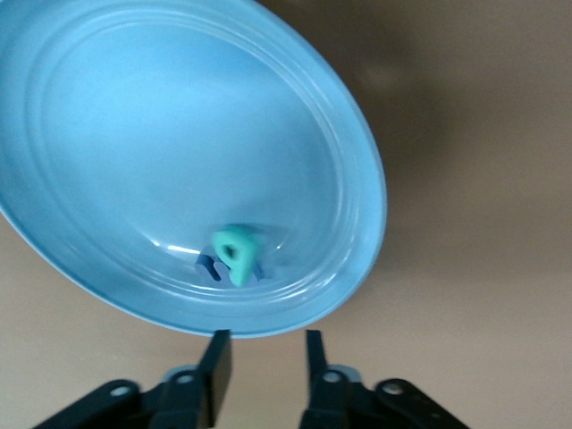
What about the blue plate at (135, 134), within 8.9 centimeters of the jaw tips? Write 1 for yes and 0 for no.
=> 0
